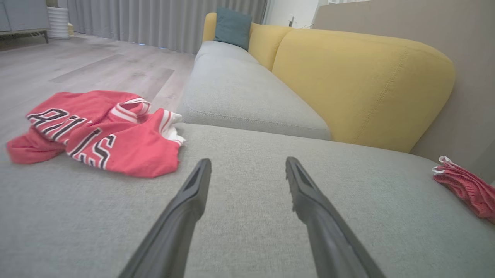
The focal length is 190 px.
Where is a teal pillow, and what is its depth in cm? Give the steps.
Pixel: (232, 28)
Edge pixels: (216, 23), (249, 33)
Span in the image = √((249 - 216)² + (33 - 23)²) = 34 px
Real span ≈ 43.7 cm
Distance = focal length · real span / span in the image = 190 · 43.7 / 34 = 244.2 cm
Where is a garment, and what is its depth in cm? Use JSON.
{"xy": [97, 124], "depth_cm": 25.2}
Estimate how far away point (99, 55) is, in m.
2.008
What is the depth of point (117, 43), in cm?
279.4
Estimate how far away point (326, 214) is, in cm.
6.8
